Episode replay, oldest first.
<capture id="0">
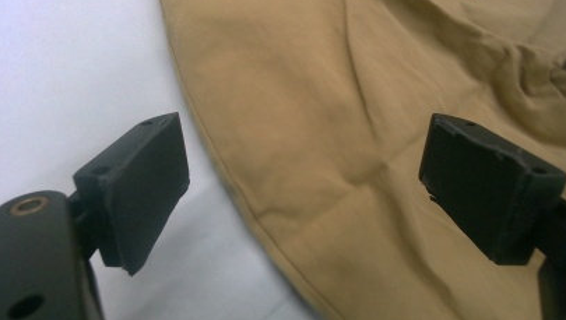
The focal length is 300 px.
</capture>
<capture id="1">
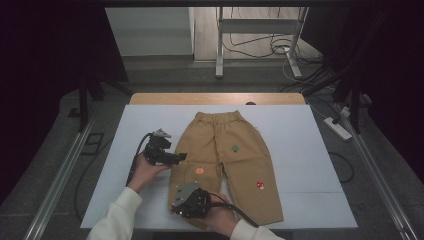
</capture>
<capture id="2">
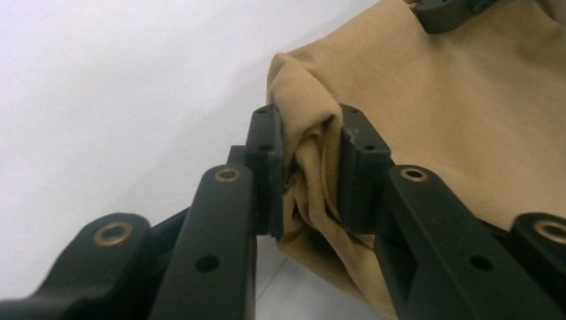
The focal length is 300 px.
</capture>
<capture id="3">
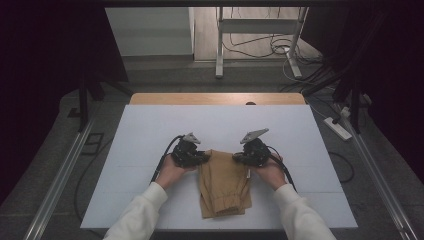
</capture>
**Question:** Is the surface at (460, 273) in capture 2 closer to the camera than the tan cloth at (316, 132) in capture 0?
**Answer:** Yes.

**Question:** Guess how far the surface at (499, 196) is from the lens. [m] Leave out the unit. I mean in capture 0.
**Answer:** 0.071

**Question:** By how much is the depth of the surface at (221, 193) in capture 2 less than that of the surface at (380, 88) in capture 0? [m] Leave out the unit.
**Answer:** 0.100

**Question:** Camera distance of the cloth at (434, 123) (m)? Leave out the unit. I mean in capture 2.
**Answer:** 0.141

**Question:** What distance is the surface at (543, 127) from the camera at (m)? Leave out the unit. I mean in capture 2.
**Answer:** 0.156

